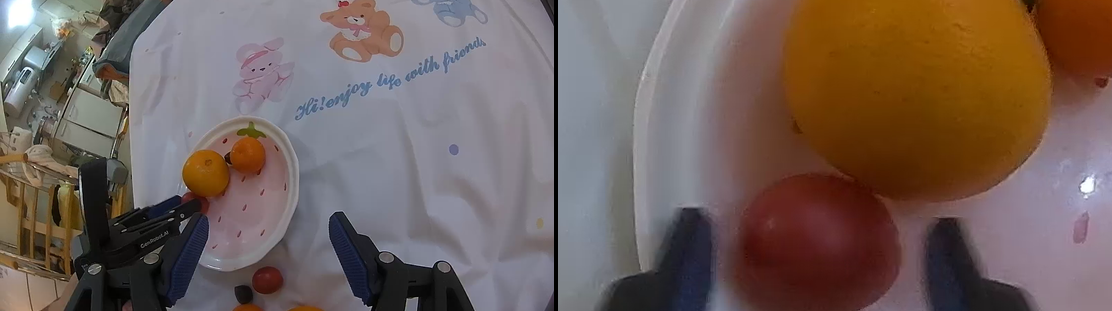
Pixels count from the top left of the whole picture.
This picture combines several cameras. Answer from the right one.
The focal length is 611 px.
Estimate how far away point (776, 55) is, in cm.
14.9
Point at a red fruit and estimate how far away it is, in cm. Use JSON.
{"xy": [819, 259], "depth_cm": 12.0}
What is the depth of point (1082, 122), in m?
0.166
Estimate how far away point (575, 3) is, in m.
0.149
